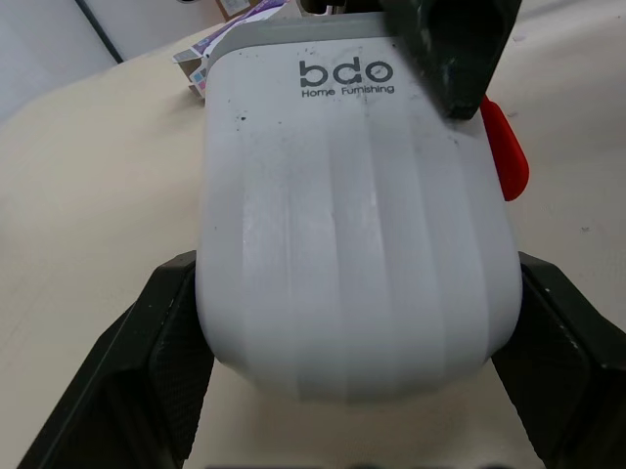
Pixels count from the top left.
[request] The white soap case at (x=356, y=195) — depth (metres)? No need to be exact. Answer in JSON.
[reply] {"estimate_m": 0.07}
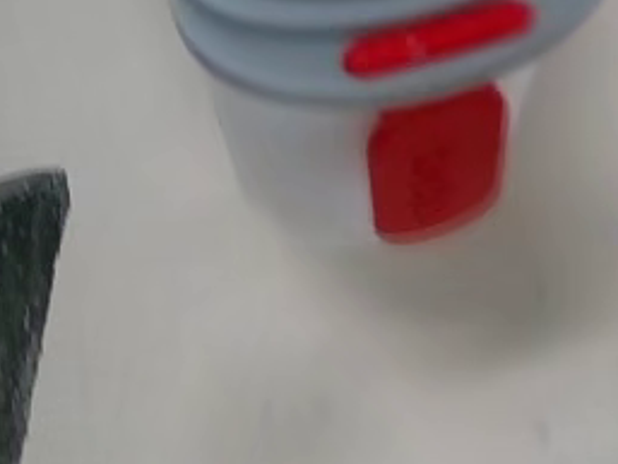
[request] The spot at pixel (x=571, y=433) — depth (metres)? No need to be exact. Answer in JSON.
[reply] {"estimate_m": 0.14}
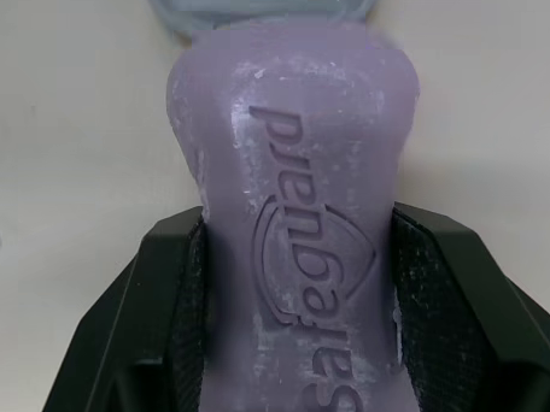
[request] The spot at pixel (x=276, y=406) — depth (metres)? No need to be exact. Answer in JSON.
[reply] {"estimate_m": 0.08}
